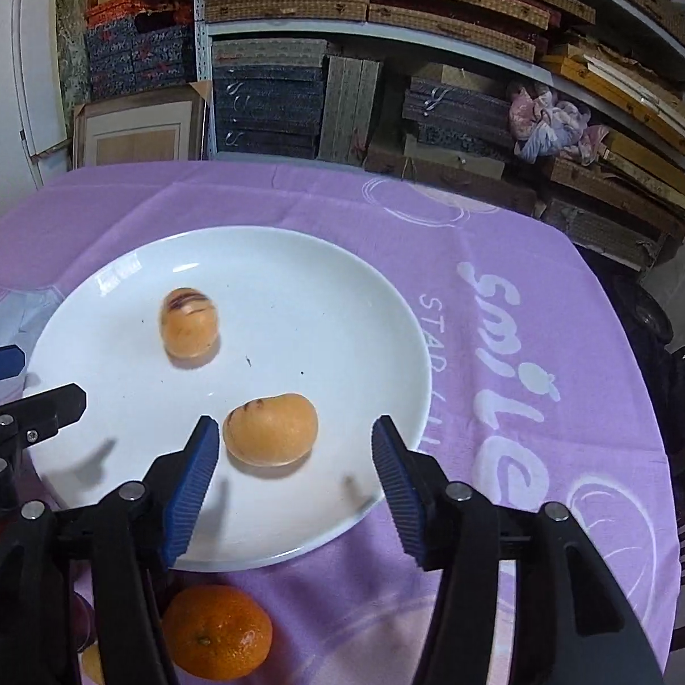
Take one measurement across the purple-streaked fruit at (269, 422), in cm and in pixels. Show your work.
Actual size ≈ 3.4 cm
Edge pixels: (265, 397), (277, 466)
Apparent size = √((277 - 265)² + (466 - 397)²) = 70 px
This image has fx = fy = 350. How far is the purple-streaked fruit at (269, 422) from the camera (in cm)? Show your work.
Distance from the camera = focal length × actual size / apparent size = 350 × 3.4 / 70 = 17.0 cm
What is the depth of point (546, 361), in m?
0.240
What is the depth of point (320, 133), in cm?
104.9
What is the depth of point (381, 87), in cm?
93.1
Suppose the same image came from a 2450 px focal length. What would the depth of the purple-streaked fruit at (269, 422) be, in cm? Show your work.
Distance from the camera = focal length × actual size / apparent size = 2450 × 3.4 / 70 = 119.0 cm
